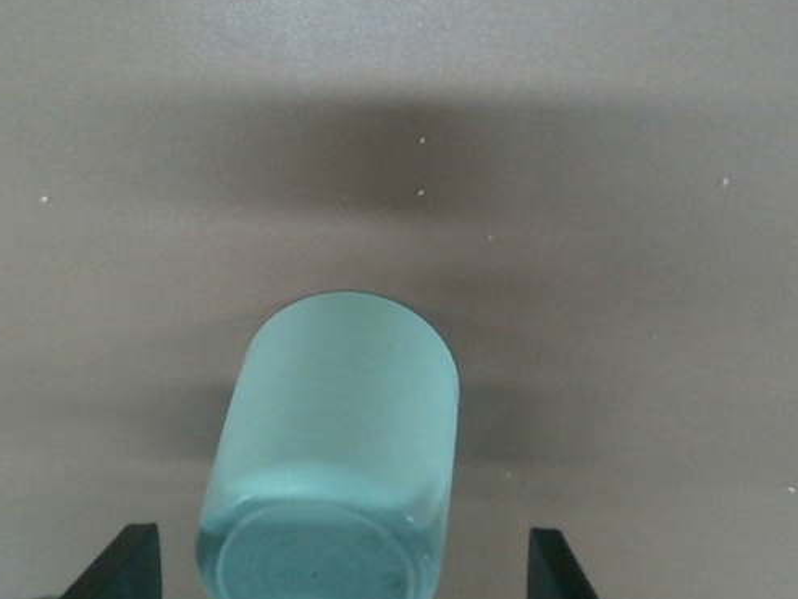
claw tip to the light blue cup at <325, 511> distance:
1.5 inches.
